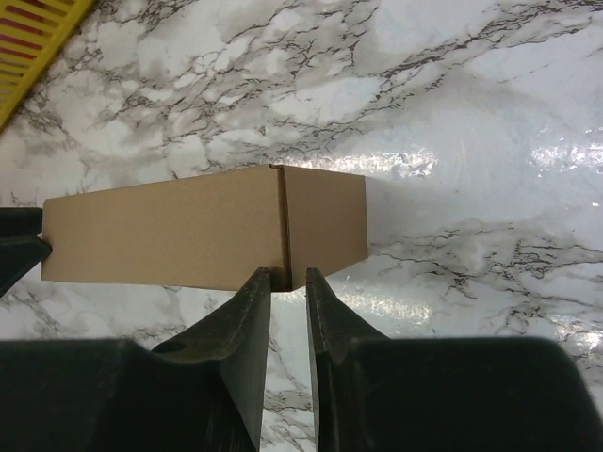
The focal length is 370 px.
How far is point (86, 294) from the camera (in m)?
0.377
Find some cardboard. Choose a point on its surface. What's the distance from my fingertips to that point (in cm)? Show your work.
Where the fingertips would meet: pixel (288, 276), depth ≈ 14.9 cm
Cardboard: pixel (202, 231), depth ≈ 16.5 cm
Forward = object depth - fingertip depth = 16.5 - 14.9 = 1.6 cm
Right of the fingertips ≈ -3.9 cm
Down from the fingertips ≈ -1.8 cm
Total distance = sqrt(forward^2 + right^2 + down^2) = sqrt(1.6^2 + (-3.9)^2 + (-1.8)^2) = 4.6 cm
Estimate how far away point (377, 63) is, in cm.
21.4
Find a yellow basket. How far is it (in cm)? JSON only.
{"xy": [36, 27], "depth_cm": 32.0}
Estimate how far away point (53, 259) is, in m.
0.225
